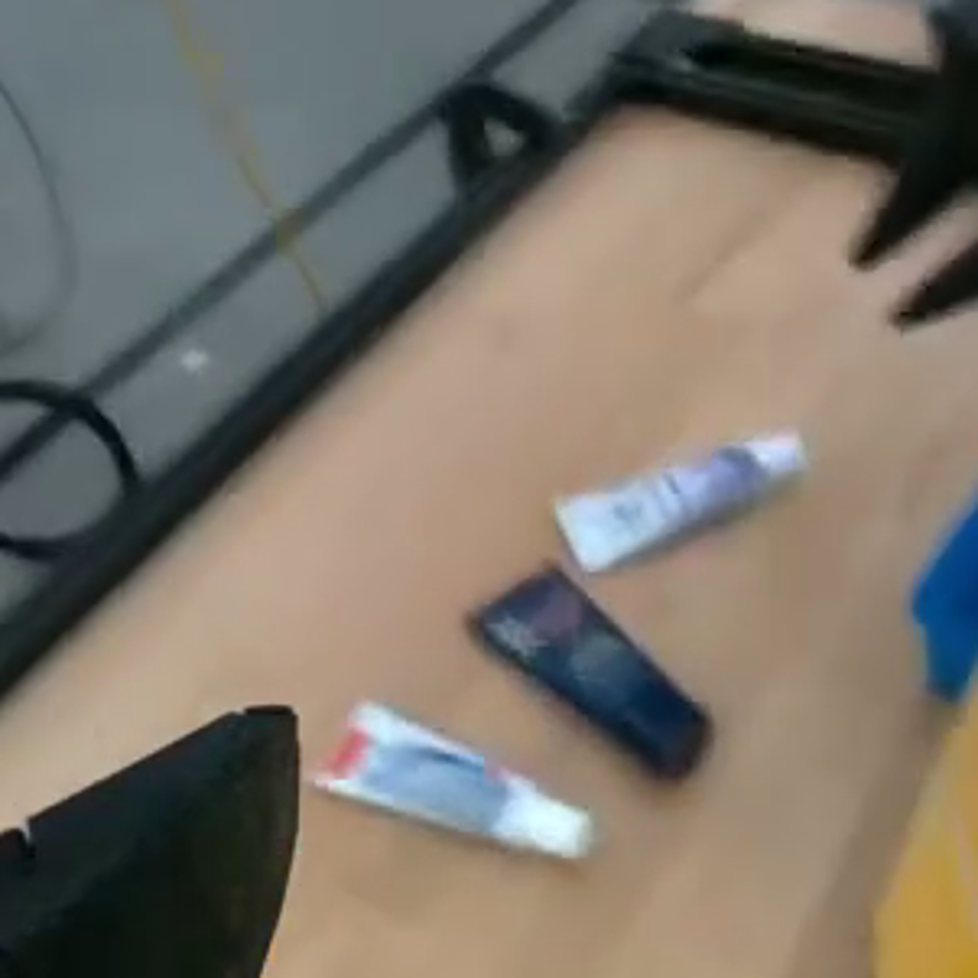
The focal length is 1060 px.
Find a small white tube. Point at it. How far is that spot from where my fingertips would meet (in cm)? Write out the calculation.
Where the fingertips would meet: at (641, 729), depth ≈ 11.0 cm
Small white tube: at (401, 771), depth ≈ 36.4 cm
Forward = object depth − fingertip depth = 36.4 − 11.0 = 25.4 cm
Right of the fingertips ≈ -6.0 cm
Down from the fingertips ≈ 5.9 cm
Distance = √(forward² + right² + down²) = √(25.4² + (-6.0)² + 5.9²) = 26.8 cm
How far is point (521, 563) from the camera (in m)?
0.43
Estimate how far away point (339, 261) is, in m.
1.96
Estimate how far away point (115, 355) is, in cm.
187.5
